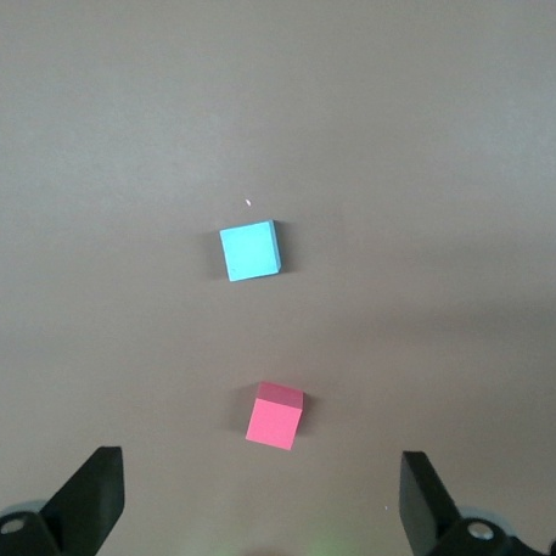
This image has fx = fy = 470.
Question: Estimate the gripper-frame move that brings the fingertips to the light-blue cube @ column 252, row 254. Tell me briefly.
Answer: Move 3.7cm left, 7.7cm up and 40.1cm forward.

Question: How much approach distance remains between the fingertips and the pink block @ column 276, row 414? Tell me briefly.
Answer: I'd say 42.8cm.

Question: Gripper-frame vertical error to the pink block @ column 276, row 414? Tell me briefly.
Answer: The gripper should go 12.5cm down.

